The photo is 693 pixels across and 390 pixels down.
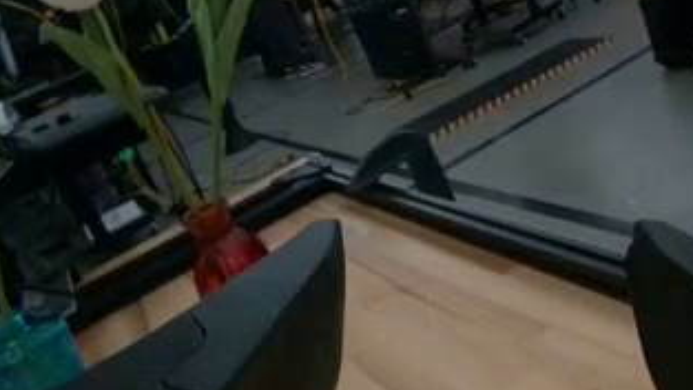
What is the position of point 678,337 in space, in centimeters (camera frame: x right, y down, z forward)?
(4.1, 1.8, 8.7)

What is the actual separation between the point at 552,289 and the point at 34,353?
0.340 m

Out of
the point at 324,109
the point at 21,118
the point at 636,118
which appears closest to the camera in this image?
the point at 21,118

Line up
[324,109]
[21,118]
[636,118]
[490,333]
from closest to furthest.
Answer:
[490,333], [21,118], [636,118], [324,109]

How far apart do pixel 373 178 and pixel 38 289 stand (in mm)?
390

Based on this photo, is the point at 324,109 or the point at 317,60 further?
the point at 317,60

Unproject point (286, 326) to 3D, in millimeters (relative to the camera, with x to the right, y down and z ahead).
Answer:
(-6, 13, 76)

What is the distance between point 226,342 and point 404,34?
482.8 cm

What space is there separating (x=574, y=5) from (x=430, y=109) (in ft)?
5.609

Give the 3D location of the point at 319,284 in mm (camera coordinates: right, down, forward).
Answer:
(-3, 10, 87)

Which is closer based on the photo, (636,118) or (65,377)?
(65,377)

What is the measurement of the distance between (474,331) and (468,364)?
0.105 feet

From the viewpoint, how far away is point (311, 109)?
5100 millimetres

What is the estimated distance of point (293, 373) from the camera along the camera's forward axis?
80 mm

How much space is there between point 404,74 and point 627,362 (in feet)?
15.162

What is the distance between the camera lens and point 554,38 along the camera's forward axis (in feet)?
14.368

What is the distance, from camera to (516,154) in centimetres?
297.4

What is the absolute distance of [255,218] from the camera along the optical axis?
0.797 m

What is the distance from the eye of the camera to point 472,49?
4.793 meters

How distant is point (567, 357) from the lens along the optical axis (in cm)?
39.3

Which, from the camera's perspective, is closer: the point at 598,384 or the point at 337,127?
the point at 598,384

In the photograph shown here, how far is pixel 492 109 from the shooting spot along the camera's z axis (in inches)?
141.34

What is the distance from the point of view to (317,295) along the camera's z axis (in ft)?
0.283
